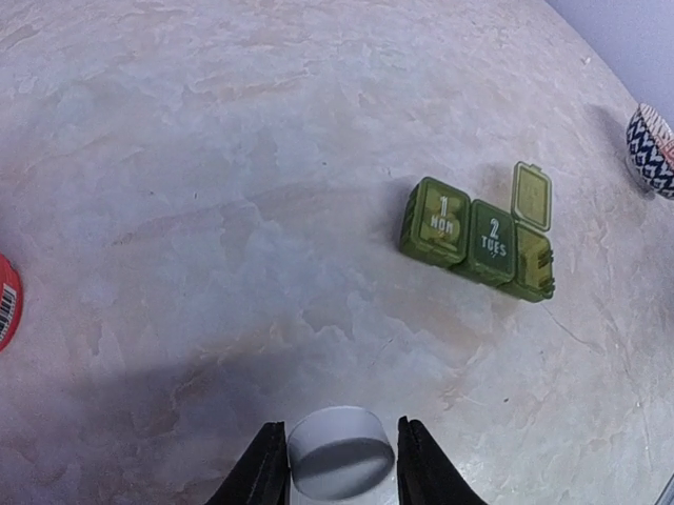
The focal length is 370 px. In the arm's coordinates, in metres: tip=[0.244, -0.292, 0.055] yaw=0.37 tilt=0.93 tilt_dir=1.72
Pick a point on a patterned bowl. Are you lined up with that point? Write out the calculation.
Patterned bowl: at (649, 134)
Spot straight below the gripper: (342, 437)
Gap right in the picture ≈ 0.308 m
Gap up in the picture ≈ 0.212 m
Picture right, in the arm's axes = (cos(yaw), sin(yaw)) = (cos(0.37), sin(0.37)) = (0.932, 0.362)
Picture up, in the arm's axes = (-sin(yaw), cos(yaw)) = (-0.362, 0.932)
Move = gap right * picture right + gap up * picture up = 0.308 * (0.932, 0.362) + 0.212 * (-0.362, 0.932) = (0.210, 0.309) m
Target = tip + move = (0.244, -0.292) + (0.210, 0.309) = (0.454, 0.017) m
Distance to move = sqrt(0.210^2 + 0.309^2) = 0.374 m
Lined up (within 0.02 m)? 0.374 >= 0.02, so no
